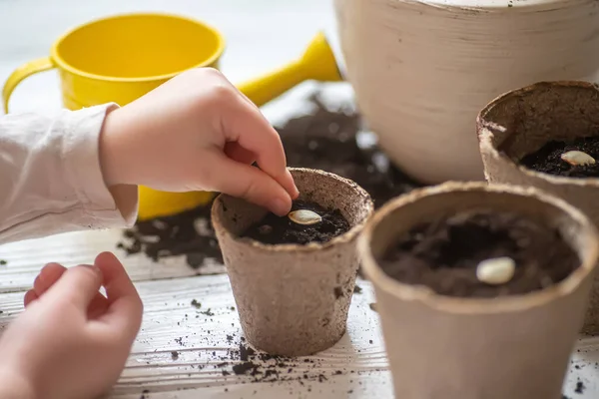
> Of the peat pot rim near (475, 303) and point (221, 122), which lies nearer to the camera?
peat pot rim near (475, 303)
> Of the white seed in soil near (496, 270) and point (79, 210), which lies nearer to the camera?
white seed in soil near (496, 270)
> Of point (527, 304) and point (245, 290), which lies nearer to the camera?
point (527, 304)
